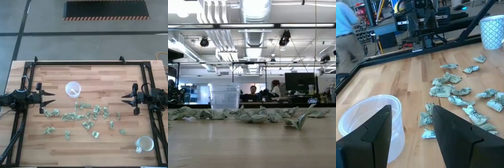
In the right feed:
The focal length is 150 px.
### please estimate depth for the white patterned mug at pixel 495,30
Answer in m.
0.457 meters

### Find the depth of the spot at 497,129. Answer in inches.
9.3 inches

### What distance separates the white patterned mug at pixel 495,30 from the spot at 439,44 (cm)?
18.1 centimeters

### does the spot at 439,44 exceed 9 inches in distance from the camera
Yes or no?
yes

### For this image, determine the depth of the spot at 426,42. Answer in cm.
55.2 centimeters

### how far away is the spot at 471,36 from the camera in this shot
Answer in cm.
53.4 centimeters

